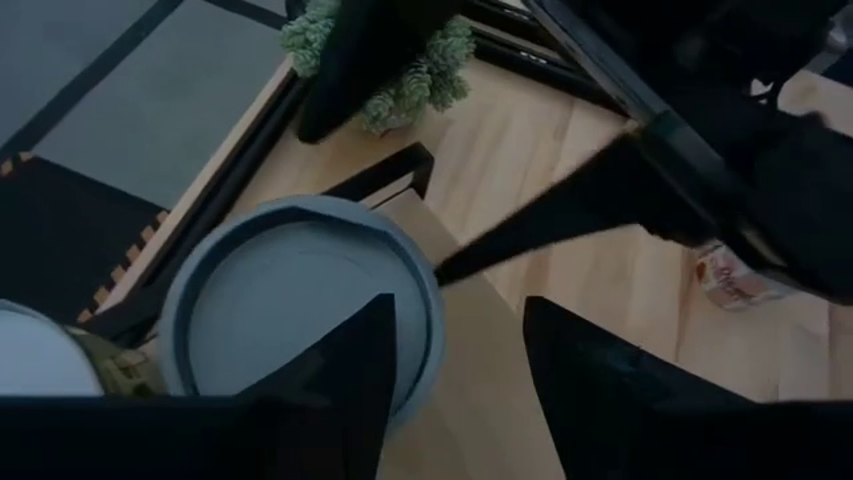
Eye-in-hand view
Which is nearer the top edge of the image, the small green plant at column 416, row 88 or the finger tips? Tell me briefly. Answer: The small green plant at column 416, row 88 is closer to the top edge than the finger tips.
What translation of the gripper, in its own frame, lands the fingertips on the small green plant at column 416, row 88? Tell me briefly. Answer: Move 0.020 m left, 0.055 m up and 0.231 m forward.
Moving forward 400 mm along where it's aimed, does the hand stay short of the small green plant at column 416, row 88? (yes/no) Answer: no
